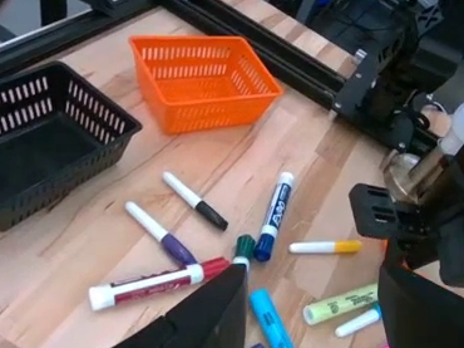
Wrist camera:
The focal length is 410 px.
Gripper's trailing side when heading for the orange-capped white marker at (348, 246), camera view: left or right? -> left
Sweeping your eyes left to right across the picture, which one do you see second, the blue marker at (281, 196) or the pink marker at (110, 293)? -> the blue marker
Rotate the picture so its right edge becomes the top. Is the blue marker at (281, 196) now below or above the pink marker at (110, 293)? -> above
